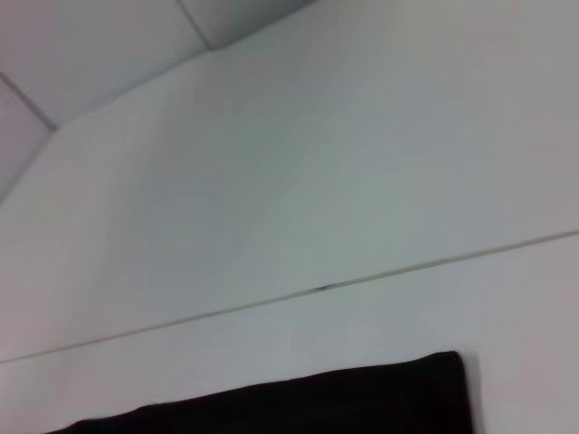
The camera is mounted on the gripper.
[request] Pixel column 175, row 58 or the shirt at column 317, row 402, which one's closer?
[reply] The shirt at column 317, row 402, it seems.
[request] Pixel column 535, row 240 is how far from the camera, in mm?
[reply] It's roughly 348 mm from the lens.
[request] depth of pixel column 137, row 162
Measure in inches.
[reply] Pixel column 137, row 162 sits about 30.6 in away.
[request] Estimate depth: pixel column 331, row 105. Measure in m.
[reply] Depth: 0.602 m.
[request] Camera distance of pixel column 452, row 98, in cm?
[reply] It's roughly 49.6 cm from the lens.
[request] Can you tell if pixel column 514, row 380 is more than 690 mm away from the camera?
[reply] no
